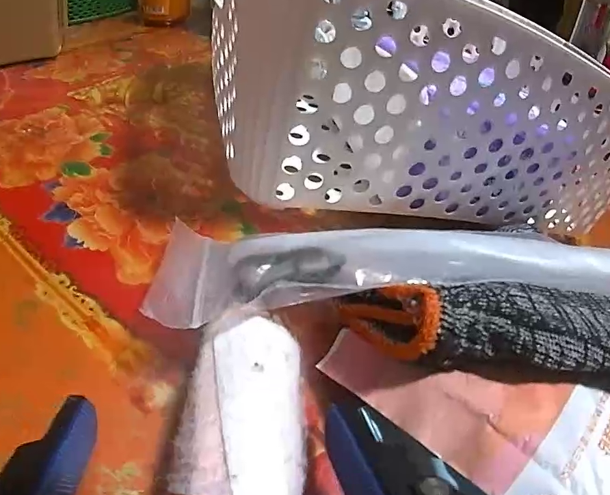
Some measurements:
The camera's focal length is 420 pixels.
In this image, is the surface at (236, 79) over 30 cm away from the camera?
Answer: no
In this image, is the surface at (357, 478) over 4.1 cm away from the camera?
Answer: yes
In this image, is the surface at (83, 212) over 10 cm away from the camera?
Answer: yes
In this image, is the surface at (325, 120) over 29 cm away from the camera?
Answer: no
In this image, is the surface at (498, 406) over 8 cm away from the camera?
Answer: yes
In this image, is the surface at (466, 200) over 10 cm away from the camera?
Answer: yes
